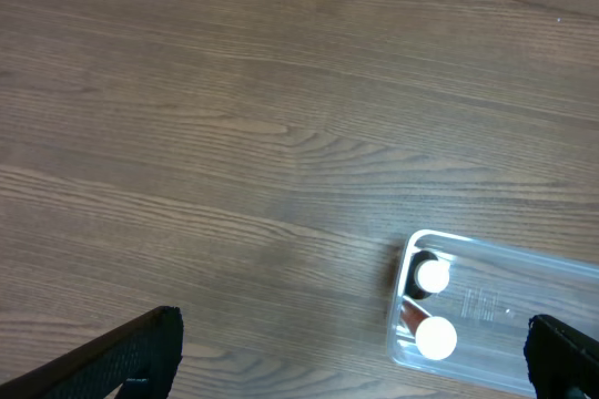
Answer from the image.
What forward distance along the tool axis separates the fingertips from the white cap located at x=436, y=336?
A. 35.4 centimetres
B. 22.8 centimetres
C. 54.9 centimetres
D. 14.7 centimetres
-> D. 14.7 centimetres
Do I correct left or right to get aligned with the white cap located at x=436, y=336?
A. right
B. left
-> A. right
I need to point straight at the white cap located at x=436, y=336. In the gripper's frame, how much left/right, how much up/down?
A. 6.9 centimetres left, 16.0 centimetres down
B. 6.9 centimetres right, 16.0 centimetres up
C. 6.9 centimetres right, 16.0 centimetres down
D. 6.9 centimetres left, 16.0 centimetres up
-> C. 6.9 centimetres right, 16.0 centimetres down
